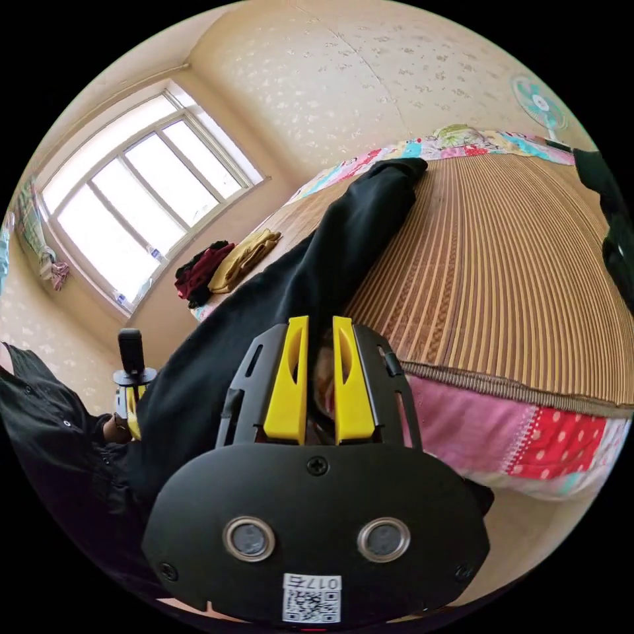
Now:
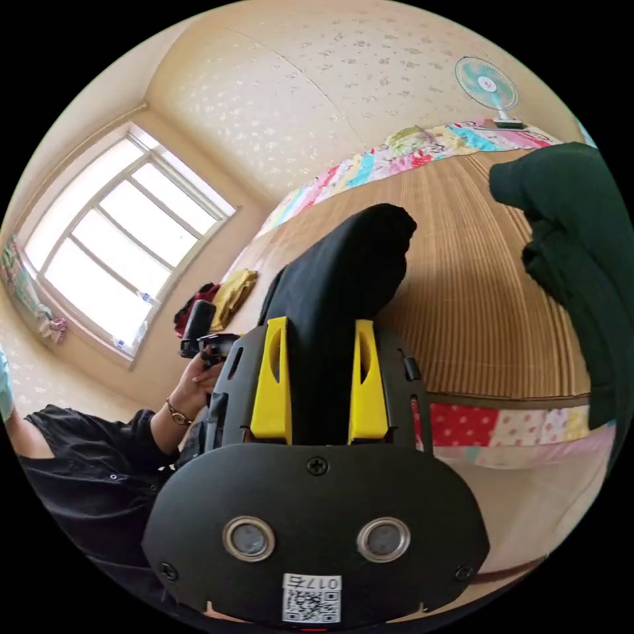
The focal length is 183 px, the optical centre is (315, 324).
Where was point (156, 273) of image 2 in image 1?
[170, 231]
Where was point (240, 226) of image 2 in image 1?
[265, 196]
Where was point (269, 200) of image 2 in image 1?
[299, 176]
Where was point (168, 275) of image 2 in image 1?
[182, 234]
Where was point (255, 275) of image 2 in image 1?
[277, 236]
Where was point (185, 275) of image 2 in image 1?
[200, 236]
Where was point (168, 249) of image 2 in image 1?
[187, 208]
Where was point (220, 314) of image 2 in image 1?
[229, 273]
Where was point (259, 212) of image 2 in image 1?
[287, 186]
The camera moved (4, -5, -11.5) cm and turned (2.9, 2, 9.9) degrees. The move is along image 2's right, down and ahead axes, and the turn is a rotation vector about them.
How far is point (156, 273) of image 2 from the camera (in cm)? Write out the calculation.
In image 1: (170, 231)
Lens distortion: too large to triangulate
Depth ≈ 129.3 cm
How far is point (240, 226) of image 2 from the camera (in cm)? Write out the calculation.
In image 1: (265, 196)
Lens distortion: too large to triangulate
Depth ≈ 167.7 cm
